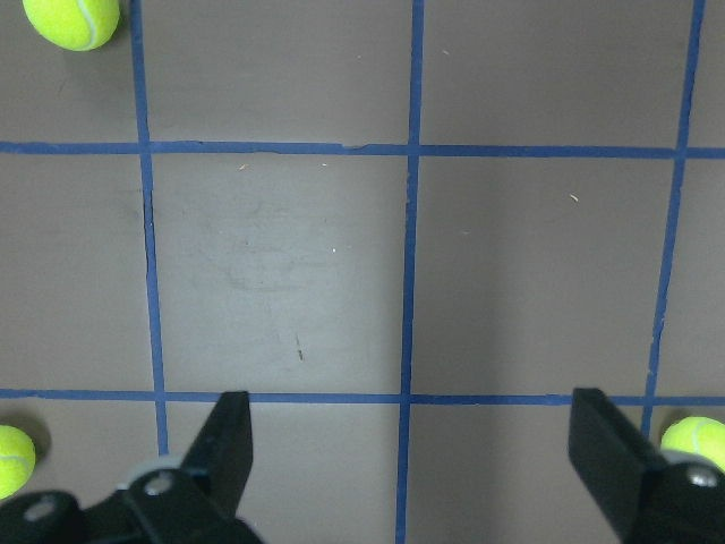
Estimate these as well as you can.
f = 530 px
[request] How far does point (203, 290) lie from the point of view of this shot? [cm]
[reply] approximately 49.1 cm
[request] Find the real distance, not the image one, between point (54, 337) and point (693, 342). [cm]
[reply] approximately 60.5 cm
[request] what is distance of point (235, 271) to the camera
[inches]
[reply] approximately 19.2 in
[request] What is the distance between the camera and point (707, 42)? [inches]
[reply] approximately 17.7 in
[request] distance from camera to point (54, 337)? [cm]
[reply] approximately 49.9 cm
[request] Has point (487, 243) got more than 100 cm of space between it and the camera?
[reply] nope
